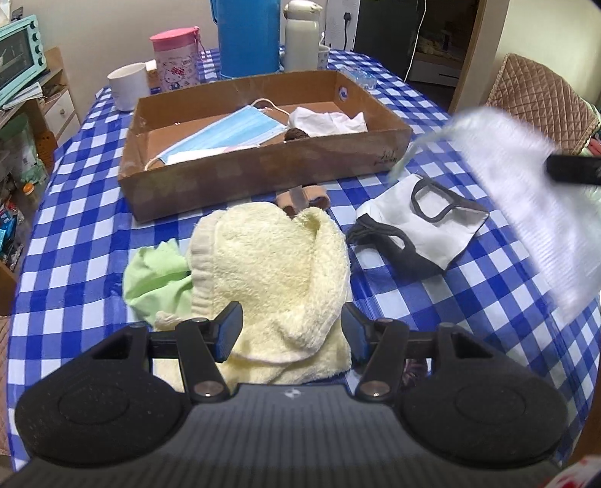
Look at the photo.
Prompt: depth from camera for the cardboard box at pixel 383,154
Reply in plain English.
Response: Its depth is about 329 millimetres.

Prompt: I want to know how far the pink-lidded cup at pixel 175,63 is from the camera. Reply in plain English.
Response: Somewhere near 415 millimetres.

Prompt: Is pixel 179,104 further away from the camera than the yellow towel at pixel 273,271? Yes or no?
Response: yes

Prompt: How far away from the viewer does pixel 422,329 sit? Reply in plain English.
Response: Close to 228 millimetres.

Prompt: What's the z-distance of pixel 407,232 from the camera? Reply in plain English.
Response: About 266 millimetres from the camera.

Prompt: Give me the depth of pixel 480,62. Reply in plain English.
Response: 1420 millimetres.

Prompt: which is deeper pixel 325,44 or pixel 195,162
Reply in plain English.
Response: I think pixel 325,44.

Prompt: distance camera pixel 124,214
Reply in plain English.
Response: 280 millimetres, roughly.

